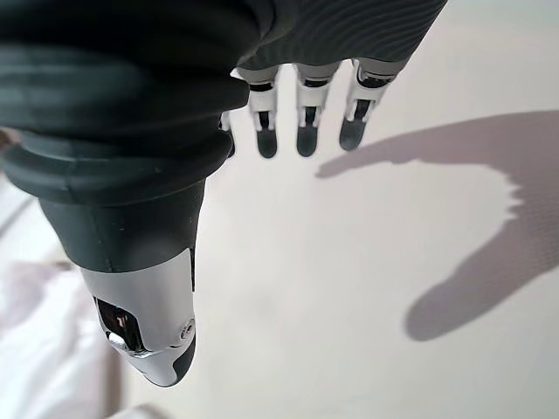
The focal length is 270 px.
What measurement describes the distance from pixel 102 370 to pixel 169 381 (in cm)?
17.0

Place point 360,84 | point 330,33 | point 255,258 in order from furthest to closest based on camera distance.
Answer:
point 255,258
point 360,84
point 330,33

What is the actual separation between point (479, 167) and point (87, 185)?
0.778 feet

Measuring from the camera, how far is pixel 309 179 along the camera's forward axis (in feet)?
0.823

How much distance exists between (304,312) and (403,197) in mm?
113

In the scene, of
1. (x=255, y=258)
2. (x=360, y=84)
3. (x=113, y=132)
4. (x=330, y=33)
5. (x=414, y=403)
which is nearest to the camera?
(x=113, y=132)

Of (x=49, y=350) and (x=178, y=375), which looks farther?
(x=49, y=350)

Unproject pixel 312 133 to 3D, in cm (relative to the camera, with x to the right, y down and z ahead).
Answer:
(2.6, -5.1, 15.7)

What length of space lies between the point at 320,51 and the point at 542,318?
20.2cm

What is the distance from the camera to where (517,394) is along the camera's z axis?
0.527ft

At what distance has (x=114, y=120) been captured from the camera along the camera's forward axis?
1.85 inches

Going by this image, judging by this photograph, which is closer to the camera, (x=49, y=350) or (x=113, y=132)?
(x=113, y=132)

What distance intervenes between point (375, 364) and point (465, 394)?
0.052 metres

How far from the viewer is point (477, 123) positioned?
21.0cm

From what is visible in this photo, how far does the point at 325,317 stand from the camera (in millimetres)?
194

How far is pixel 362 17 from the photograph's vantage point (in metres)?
0.072

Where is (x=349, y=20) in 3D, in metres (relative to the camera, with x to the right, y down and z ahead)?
(0.022, -0.053, 0.073)

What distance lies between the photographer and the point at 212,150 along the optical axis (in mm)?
64

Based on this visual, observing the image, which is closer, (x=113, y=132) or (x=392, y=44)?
(x=113, y=132)

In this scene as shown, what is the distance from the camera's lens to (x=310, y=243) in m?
0.220

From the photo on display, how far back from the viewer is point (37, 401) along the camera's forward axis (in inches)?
8.14

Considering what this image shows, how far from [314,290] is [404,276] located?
62mm

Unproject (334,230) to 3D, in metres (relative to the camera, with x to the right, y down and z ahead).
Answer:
(0.053, 0.006, 0.217)
